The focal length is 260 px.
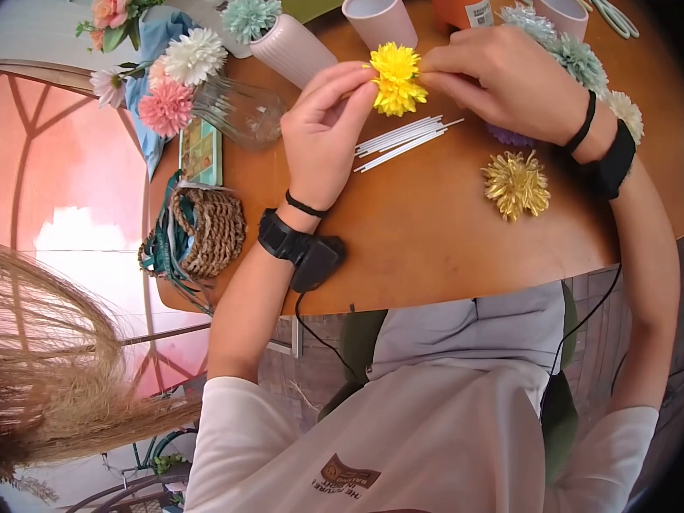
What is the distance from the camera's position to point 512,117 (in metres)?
0.135

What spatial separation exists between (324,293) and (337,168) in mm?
144

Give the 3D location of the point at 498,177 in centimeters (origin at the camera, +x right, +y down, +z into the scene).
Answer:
(13.8, -6.7, 19.1)

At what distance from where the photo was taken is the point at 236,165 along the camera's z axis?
1.204ft

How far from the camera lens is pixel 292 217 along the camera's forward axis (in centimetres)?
25.2

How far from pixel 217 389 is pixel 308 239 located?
205 millimetres

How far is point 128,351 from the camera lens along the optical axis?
1.896 ft

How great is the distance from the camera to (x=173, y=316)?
0.871m

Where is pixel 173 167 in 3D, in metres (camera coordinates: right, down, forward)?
(-0.390, -0.209, 0.494)

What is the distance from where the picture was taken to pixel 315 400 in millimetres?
1139

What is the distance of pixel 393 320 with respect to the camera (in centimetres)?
52.9

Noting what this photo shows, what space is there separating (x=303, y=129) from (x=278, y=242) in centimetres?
11.3

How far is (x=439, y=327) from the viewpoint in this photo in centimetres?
45.9

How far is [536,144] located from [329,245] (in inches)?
9.35

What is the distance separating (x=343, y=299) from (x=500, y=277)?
16.8 centimetres

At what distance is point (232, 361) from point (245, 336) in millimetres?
43

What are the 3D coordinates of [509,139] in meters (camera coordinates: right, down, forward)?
(0.153, -0.102, 0.182)

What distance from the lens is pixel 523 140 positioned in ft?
0.569
